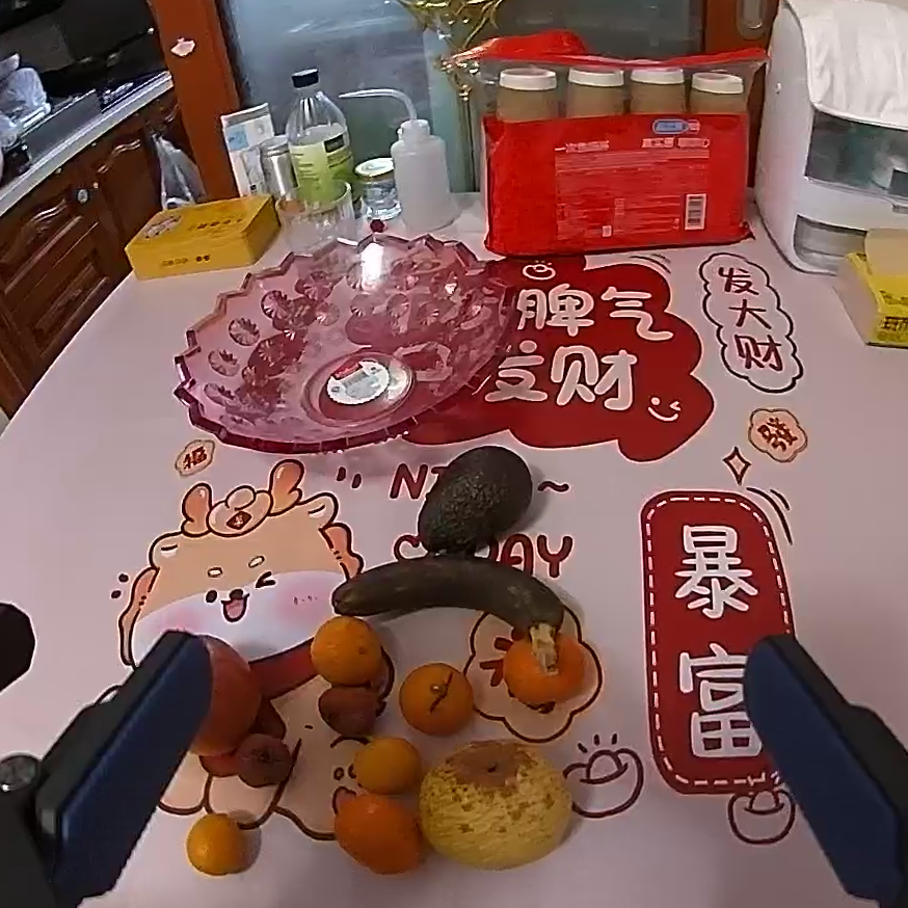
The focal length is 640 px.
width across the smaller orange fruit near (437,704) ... 3.9 cm
